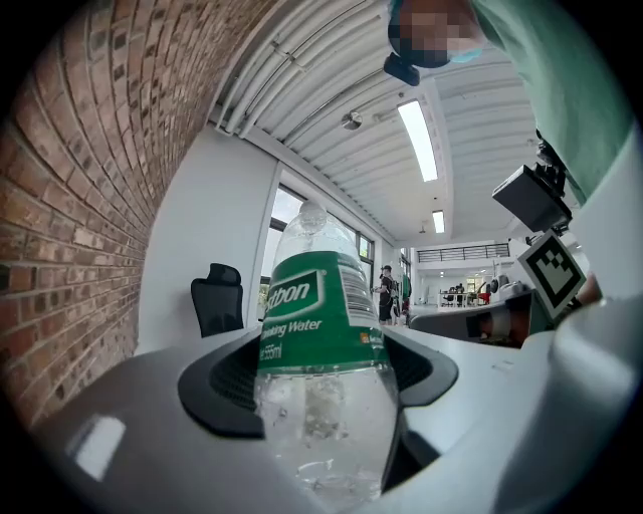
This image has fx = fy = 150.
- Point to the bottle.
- 318,341
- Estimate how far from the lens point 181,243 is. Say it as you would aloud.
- One hundred five centimetres.
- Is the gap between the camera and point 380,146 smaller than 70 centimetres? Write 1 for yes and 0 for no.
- 0
